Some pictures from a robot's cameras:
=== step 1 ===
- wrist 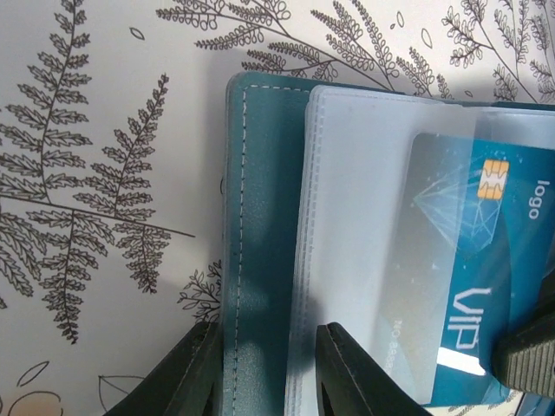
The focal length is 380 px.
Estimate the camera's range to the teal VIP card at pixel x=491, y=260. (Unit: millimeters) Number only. 115
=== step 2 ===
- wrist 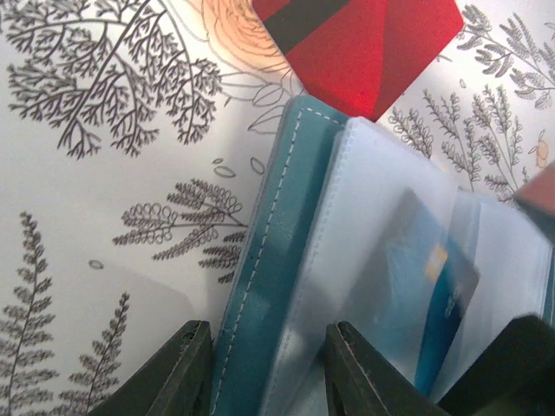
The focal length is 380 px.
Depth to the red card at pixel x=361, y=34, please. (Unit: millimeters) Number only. 126
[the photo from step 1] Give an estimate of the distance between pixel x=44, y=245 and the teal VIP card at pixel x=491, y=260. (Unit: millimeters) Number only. 120
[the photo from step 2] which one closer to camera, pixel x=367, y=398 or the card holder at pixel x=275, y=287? pixel x=367, y=398
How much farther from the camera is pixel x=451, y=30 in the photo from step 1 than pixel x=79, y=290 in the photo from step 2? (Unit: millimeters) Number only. 45
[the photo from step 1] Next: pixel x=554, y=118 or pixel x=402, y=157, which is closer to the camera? pixel x=402, y=157
